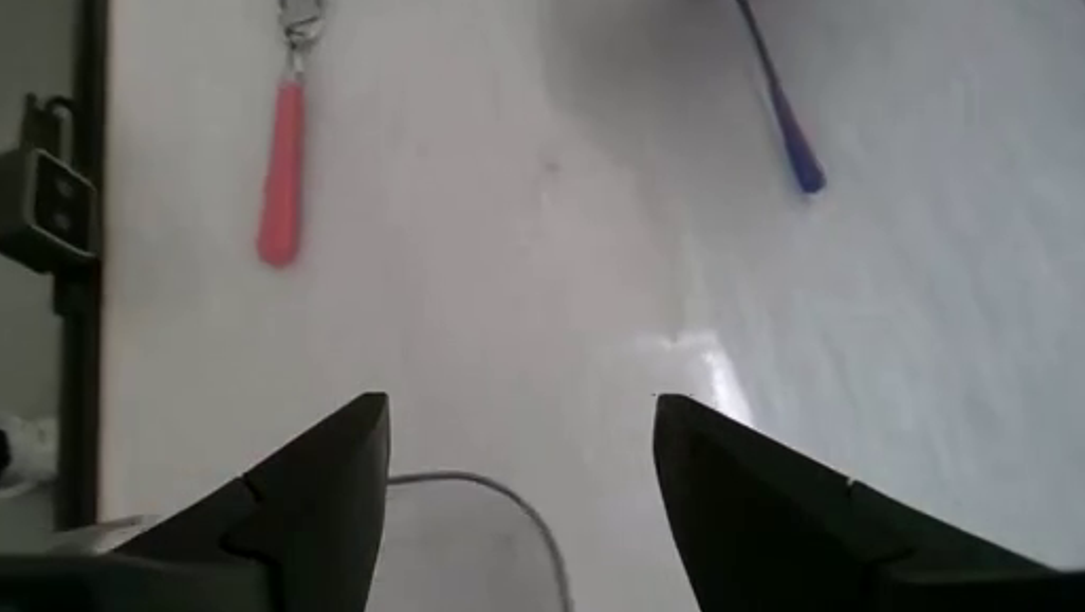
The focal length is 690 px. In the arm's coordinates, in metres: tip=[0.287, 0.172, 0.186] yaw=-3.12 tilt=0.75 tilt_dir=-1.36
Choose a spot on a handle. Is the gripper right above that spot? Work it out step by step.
Handle: pixel (280, 217)
Where the gripper would land: (568, 518)
Error right in the image ≈ -0.132 m
Error up in the image ≈ 0.143 m
Image right, in the arm's axes = (cos(yaw), sin(yaw)) = (cos(-3.12), sin(-3.12)) = (-1.000, -0.022)
Image up, in the arm's axes = (-sin(yaw), cos(yaw)) = (0.022, -1.000)
Move = error right * image right + error up * image up = -0.132 * (-1.000, -0.022) + 0.143 * (0.022, -1.000) = (0.135, -0.140) m
Target = tip + move = (0.287, 0.172) + (0.135, -0.140) = (0.422, 0.032) m
Distance to move = sqrt(0.135^2 + (-0.140)^2) = 0.194 m
Lined up (within 0.02 m)? 0.194 >= 0.02, so no
